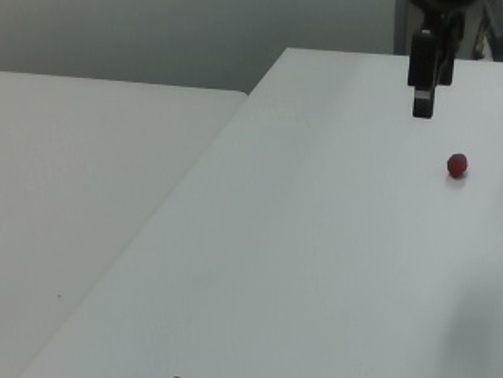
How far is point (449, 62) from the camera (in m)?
1.14
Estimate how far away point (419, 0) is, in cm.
102.9
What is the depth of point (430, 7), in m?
1.02
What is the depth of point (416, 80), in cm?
104.1
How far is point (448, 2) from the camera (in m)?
1.02
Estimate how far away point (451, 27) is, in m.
1.05
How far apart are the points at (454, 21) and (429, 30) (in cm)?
6.3
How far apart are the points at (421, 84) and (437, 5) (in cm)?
8.2
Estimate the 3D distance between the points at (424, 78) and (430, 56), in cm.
2.6
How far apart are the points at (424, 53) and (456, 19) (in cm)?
7.3
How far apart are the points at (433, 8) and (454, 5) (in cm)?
2.1
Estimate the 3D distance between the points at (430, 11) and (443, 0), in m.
0.02
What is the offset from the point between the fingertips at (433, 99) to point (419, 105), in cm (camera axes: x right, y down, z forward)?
-2.6, 1.8, -4.9
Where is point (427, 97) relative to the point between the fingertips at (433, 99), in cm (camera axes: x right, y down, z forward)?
-1.9, 1.1, -5.8
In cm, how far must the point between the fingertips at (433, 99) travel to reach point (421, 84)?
8.8
